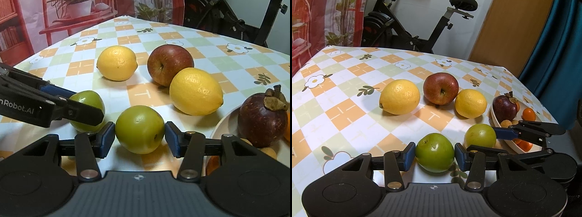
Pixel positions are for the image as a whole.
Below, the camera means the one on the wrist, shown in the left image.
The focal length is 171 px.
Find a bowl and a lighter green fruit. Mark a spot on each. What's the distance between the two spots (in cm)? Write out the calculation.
Bowl: at (227, 122), depth ≈ 16.0 cm
Lighter green fruit: at (140, 129), depth ≈ 12.3 cm
Gap in the image plane ≈ 9.3 cm
Depth gap = 16.0 - 12.3 = 3.7 cm
Total distance = √(gap in the image plane² + depth gap²) = √(9.3² + 3.7²) = 10.0 cm
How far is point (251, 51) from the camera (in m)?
0.33
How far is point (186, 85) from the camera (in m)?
0.18
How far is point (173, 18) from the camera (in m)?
1.11
